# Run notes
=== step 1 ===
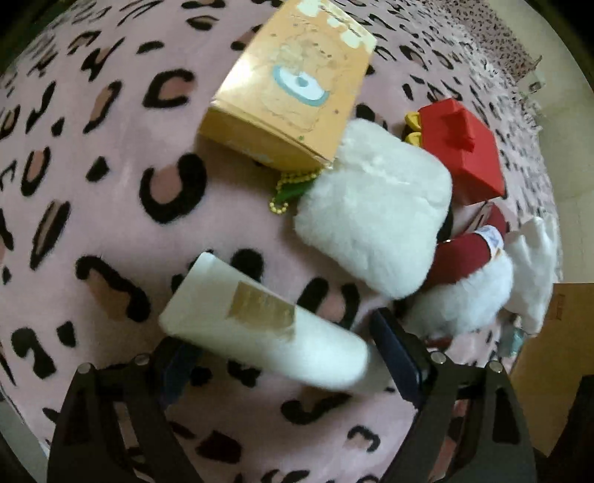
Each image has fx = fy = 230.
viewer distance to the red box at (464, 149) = 0.085 m
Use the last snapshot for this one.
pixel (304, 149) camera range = 0.068 m
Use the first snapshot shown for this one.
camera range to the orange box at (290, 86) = 0.060 m
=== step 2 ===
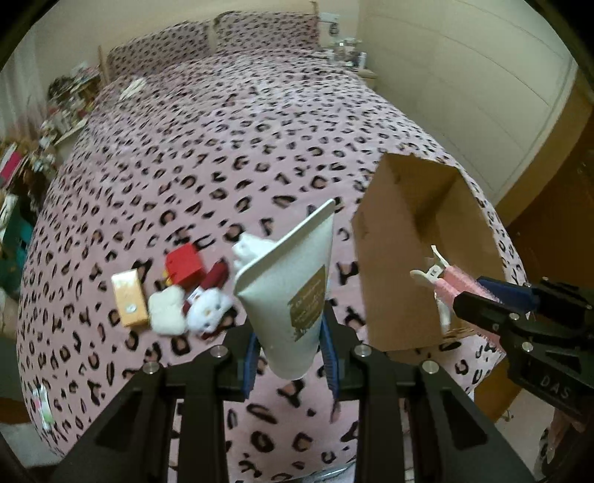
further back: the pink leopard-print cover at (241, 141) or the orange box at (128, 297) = the pink leopard-print cover
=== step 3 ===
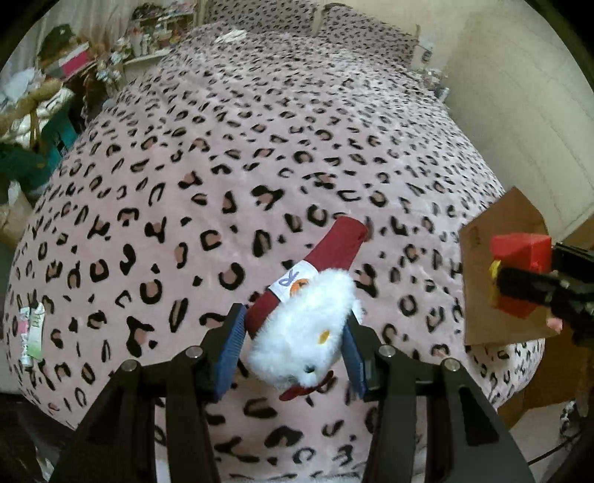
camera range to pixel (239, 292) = 0.264 m
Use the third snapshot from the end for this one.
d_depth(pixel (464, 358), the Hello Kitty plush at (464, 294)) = 0.051 m
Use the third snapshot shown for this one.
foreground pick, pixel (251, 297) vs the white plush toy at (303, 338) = the white plush toy at (303, 338)
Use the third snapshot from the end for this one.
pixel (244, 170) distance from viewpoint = 0.095 m
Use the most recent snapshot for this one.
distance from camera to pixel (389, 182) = 0.382 m
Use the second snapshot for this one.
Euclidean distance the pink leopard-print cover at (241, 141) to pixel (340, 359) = 0.544 m
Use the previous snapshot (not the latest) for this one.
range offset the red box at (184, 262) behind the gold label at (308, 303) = 0.238 m
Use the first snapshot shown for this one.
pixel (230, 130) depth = 0.067 m
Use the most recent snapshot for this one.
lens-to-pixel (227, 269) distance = 0.273 m
